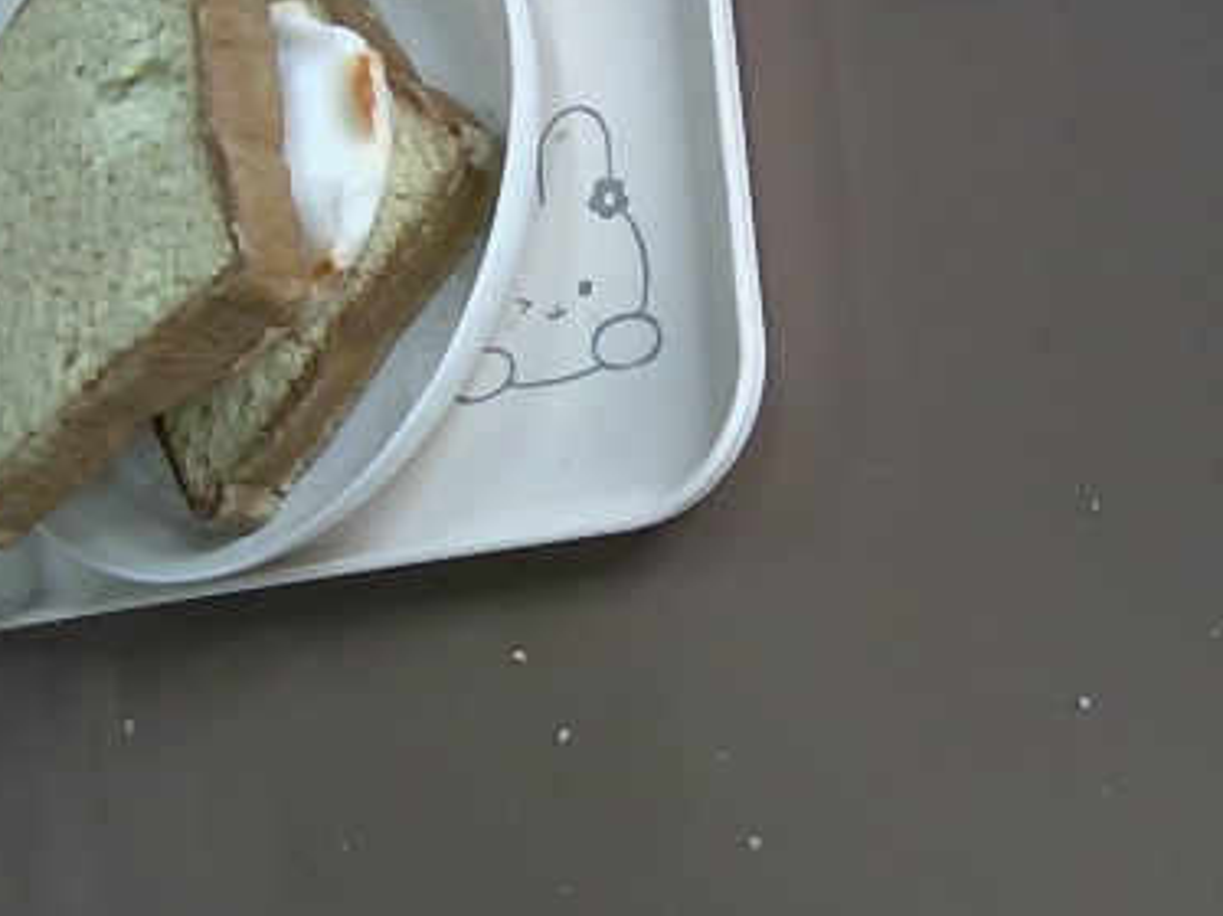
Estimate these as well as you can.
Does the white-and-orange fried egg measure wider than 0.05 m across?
no
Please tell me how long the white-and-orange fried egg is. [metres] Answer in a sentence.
I'd say 0.057 m.
